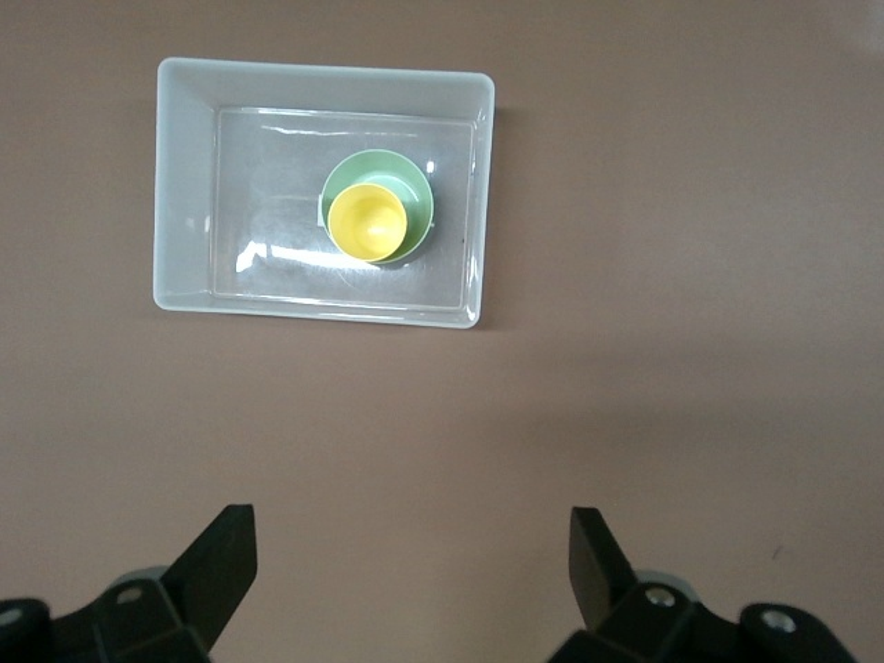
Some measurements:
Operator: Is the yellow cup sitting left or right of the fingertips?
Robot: left
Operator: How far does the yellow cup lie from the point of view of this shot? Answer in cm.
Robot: about 52.9 centimeters
